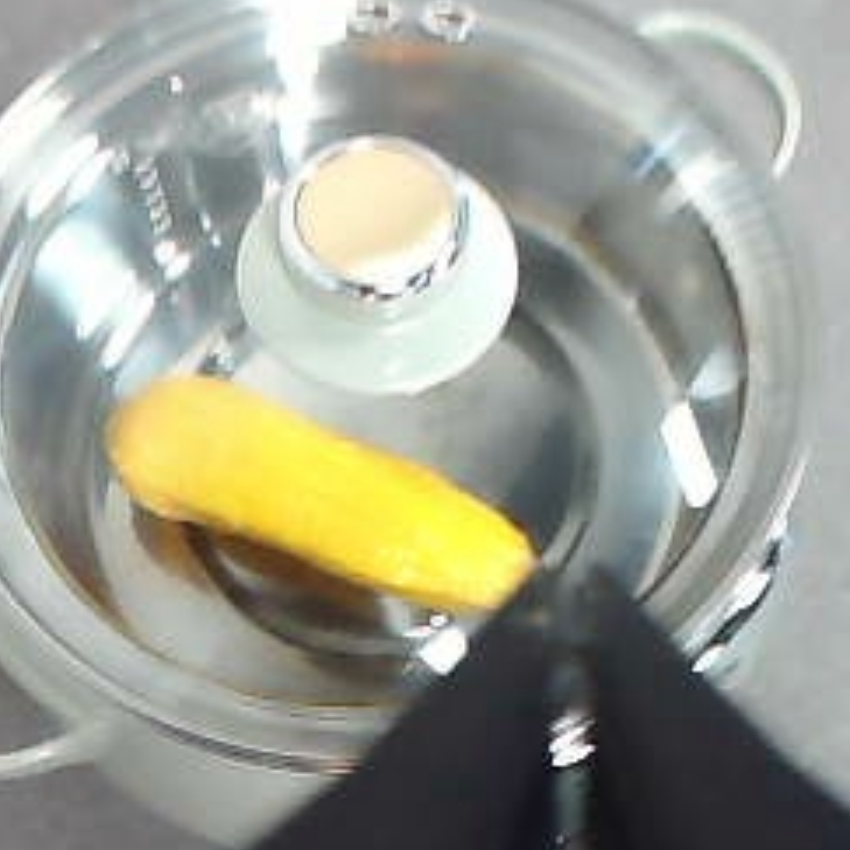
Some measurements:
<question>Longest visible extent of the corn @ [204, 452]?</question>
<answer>130 mm</answer>
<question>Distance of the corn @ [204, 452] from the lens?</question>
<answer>461 mm</answer>
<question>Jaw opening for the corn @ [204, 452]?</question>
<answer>38 mm</answer>
